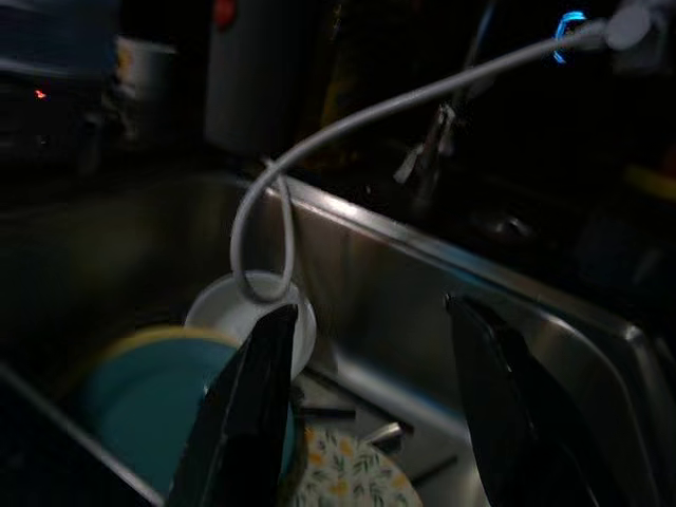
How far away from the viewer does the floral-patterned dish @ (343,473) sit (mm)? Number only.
414
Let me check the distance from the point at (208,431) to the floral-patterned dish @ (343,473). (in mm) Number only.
397
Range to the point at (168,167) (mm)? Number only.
512
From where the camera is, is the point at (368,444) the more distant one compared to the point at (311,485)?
yes
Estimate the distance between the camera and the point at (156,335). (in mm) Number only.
465
